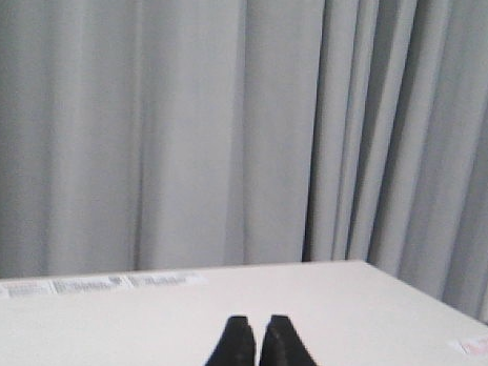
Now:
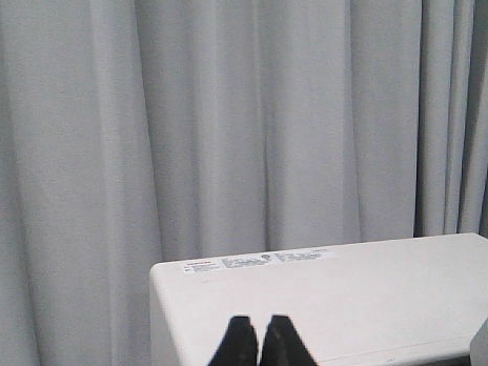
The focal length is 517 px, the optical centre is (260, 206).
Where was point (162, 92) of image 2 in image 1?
[7, 72]
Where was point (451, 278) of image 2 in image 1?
[334, 310]
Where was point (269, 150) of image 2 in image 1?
[144, 156]
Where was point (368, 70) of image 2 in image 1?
[260, 78]
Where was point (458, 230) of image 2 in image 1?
[348, 257]
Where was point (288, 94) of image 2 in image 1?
[168, 92]
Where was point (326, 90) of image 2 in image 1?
[212, 93]
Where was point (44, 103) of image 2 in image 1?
out of view
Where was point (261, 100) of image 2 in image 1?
[135, 97]
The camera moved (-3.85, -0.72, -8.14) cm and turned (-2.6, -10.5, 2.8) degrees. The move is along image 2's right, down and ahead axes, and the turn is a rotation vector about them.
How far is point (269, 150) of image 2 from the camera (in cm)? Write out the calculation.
Same point in image 1: (144, 156)
Lens distortion: small
Corrected for the turn = (144, 156) rotated by (2.6, 10.5, -2.8) degrees = (237, 137)
Parallax in x = 237 − 269 = -32 px
Pixels from centre = 237 − 260 = -23 px
Depth = (focal length × move right − pixels from centre × move ahead) ÷ parallax = (517 × (-3.85) − (-23) × (-8.14)) ÷ (-32) = (-1990.45 − 187.22) ÷ (-32) = -2177.67 ÷ (-32) = 68.1 cm
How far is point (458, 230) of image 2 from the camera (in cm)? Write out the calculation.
Same point in image 1: (348, 257)
Lens distortion: small
Corrected for the turn = (348, 257) rotated by (2.6, 10.5, -2.8) degrees = (451, 228)
Parallax in x = 451 − 458 = -7 px, too small to triangulate
Depth ≈ 83.8 cm
